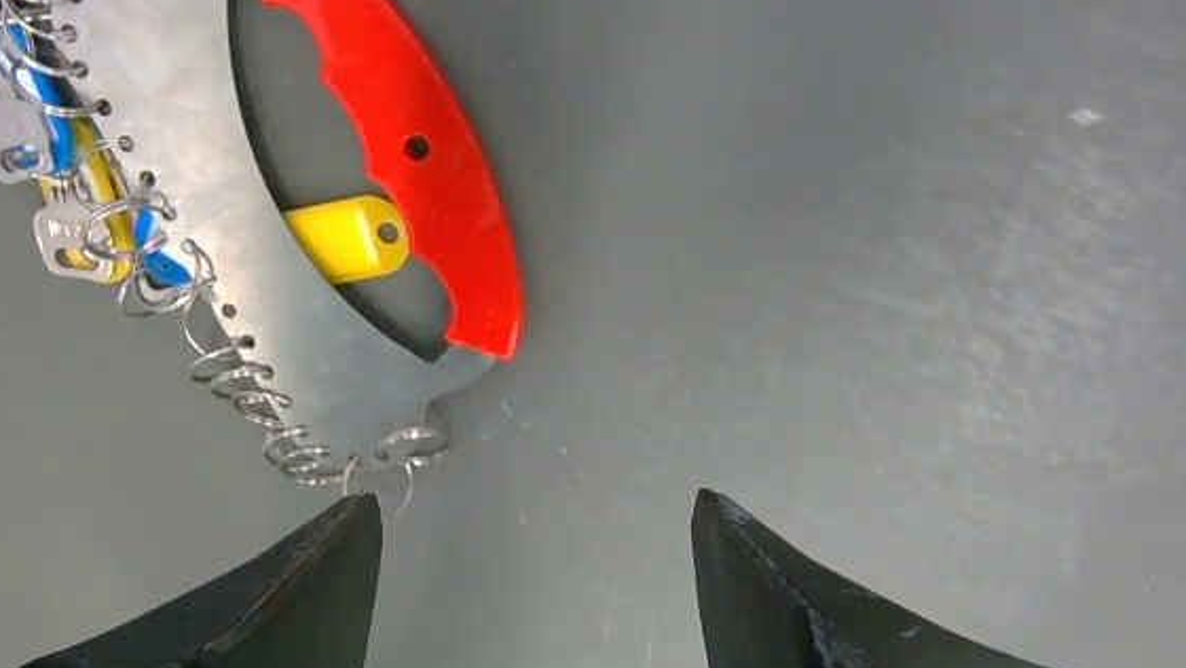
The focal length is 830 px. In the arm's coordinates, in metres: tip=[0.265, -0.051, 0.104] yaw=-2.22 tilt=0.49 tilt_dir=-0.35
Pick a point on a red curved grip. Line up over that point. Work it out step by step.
Red curved grip: pixel (423, 153)
Where the gripper would land: (585, 350)
Gap right in the picture ≈ -0.041 m
Gap up in the picture ≈ 0.054 m
Picture right, in the arm's axes = (cos(yaw), sin(yaw)) = (cos(-2.22), sin(-2.22)) = (-0.605, -0.797)
Picture up, in the arm's axes = (-sin(yaw), cos(yaw)) = (0.797, -0.605)
Move = gap right × picture right + gap up × picture up = -0.041 × (-0.605, -0.797) + 0.054 × (0.797, -0.605) = (0.068, 0.000) m
New position = tip + move = (0.265, -0.051) + (0.068, 0.000) = (0.333, -0.051) m
Length of the move = √(0.068² + 0.000²) = 0.068 m
Already lined up (within 0.02 m)? 0.068 ≥ 0.02, so no
